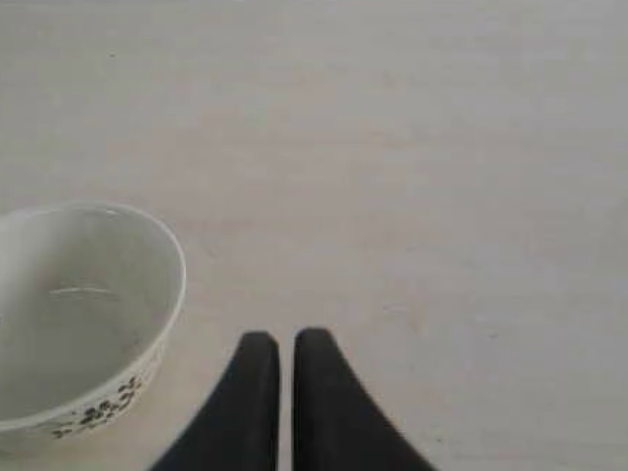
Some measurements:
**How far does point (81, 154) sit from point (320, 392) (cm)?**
42.2

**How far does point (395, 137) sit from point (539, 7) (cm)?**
23.2

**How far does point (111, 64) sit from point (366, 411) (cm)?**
54.1

